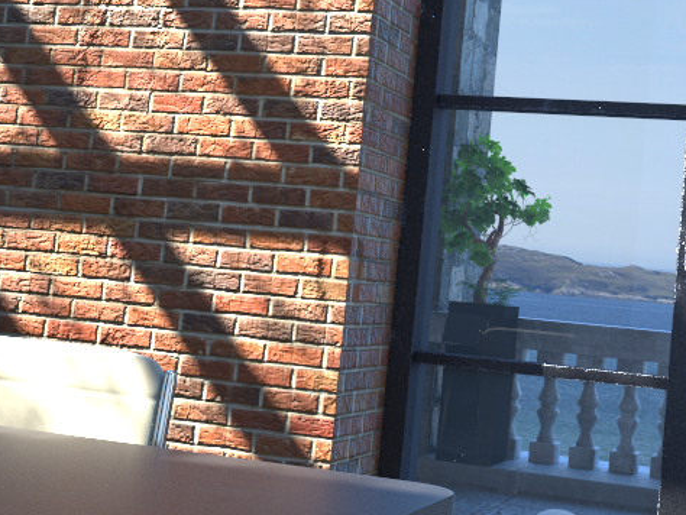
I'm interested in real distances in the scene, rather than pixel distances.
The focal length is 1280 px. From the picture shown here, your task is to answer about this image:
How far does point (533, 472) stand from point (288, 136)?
1.29 metres

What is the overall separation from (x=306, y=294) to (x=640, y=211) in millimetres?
1060

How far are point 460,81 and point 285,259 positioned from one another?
0.86 metres

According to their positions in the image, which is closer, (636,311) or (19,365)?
(19,365)

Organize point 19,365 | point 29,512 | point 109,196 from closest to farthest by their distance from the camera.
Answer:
point 29,512
point 19,365
point 109,196

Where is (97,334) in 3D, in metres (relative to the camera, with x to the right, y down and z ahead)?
(-0.75, 0.23, 4.06)

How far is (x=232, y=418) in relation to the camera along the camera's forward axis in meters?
3.87

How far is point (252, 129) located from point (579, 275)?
111 centimetres

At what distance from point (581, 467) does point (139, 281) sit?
57.9 inches

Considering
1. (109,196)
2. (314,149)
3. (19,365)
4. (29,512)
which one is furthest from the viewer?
(109,196)

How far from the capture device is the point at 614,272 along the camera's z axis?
3930mm

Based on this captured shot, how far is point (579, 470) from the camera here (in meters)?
3.94

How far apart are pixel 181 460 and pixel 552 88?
248 centimetres

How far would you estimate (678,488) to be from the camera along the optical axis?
3.02 meters

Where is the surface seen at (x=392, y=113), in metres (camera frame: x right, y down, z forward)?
(0.16, -0.45, 3.98)

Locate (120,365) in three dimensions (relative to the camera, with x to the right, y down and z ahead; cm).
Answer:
(-39, 19, 237)

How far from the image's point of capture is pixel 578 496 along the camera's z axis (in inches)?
155

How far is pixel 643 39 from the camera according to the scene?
3.93 m

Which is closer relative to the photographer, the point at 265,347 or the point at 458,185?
the point at 265,347

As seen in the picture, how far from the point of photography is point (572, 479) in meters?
3.95

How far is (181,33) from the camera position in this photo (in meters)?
4.00

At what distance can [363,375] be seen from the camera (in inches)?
155

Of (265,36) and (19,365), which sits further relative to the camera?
(265,36)
